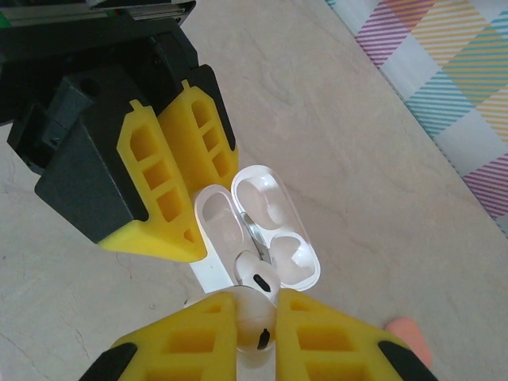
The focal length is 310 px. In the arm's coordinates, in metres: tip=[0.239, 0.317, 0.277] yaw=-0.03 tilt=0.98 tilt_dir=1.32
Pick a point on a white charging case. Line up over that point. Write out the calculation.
White charging case: pixel (258, 194)
Where the gripper would land: (255, 309)
Offset right in the picture ~ 0.008 m
Offset up in the picture ~ 0.048 m
Picture right, in the arm's axes = (cos(yaw), sin(yaw)) = (cos(-0.03), sin(-0.03)) = (1.000, -0.030)
Picture up, in the arm's axes = (-sin(yaw), cos(yaw)) = (0.030, 1.000)
Move = offset right * picture right + offset up * picture up = 0.008 * (1.000, -0.030) + 0.048 * (0.030, 1.000) = (0.009, 0.048) m
New position = tip + move = (0.239, 0.317) + (0.009, 0.048) = (0.248, 0.365) m
Length of the move = sqrt(0.009**2 + 0.048**2) = 0.049 m
Lined up before the move (within 0.02 m)? 0.049 >= 0.02, so no
